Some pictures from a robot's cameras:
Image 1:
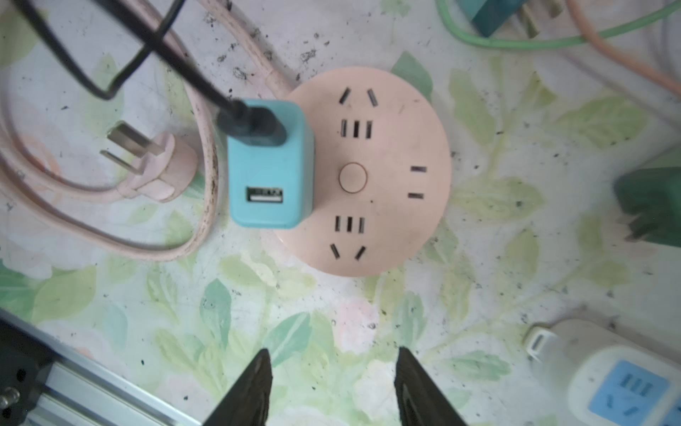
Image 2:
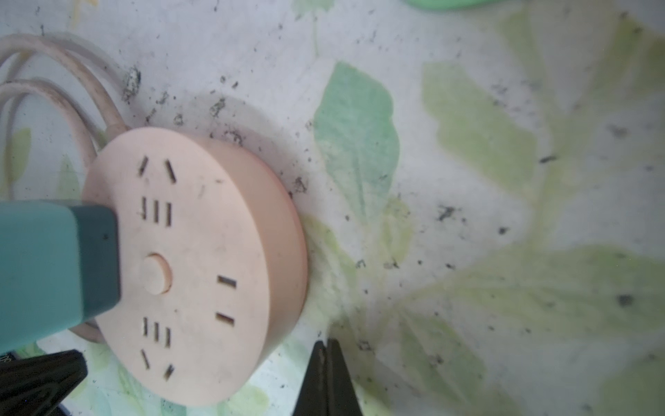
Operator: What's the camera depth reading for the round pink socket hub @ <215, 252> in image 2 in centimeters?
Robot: Approximately 7.9 cm.
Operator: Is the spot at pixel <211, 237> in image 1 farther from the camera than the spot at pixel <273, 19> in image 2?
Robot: Yep.
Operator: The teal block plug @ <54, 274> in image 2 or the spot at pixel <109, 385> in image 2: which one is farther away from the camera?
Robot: The spot at pixel <109, 385> in image 2.
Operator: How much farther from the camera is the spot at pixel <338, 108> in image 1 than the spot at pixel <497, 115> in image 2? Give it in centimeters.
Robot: 4.8 cm.
